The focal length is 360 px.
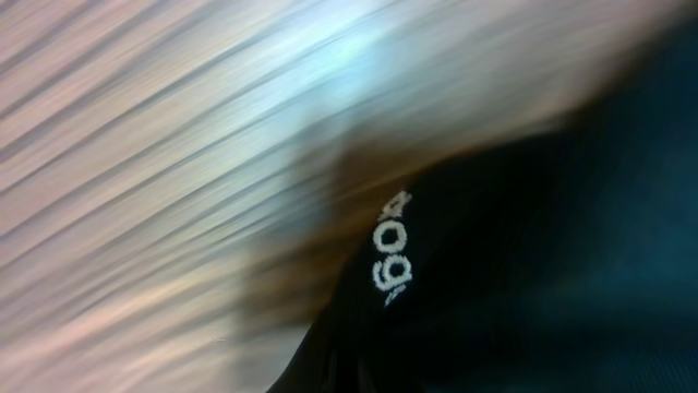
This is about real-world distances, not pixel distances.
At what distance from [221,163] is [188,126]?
0.044ft

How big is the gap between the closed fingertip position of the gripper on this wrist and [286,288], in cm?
2.0

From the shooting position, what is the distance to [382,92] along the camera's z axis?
0.298ft

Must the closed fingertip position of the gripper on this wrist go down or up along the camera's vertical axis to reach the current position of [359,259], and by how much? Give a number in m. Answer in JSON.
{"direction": "up", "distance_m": 0.018}

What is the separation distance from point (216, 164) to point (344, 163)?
0.035m

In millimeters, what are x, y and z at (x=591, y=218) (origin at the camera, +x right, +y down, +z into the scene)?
(59, 6, 85)

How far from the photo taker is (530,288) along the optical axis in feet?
0.290

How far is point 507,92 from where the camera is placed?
0.088 m

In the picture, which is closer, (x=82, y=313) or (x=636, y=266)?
(x=636, y=266)

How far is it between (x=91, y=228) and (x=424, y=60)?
4.12 inches

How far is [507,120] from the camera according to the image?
8.9 cm

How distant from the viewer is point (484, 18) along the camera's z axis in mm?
86

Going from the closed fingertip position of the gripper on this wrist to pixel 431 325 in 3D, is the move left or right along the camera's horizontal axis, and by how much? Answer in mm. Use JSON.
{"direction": "right", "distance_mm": 22}

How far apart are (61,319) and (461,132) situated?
13.0 cm

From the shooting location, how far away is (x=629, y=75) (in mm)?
83

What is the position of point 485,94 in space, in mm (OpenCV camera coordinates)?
(35, -25, 89)

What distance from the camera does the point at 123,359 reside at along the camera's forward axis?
0.354 feet

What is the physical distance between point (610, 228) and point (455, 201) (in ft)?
0.121

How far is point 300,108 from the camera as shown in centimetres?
9.3

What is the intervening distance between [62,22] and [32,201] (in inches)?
2.02

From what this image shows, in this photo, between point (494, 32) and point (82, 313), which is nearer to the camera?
point (494, 32)

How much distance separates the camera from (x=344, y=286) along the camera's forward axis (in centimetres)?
9.4

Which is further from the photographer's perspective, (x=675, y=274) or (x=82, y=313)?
(x=82, y=313)

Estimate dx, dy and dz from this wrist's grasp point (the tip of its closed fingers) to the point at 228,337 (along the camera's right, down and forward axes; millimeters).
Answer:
(-35, 7, 9)

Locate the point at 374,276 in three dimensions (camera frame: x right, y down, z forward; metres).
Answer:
(0.007, 0.021, 0.090)
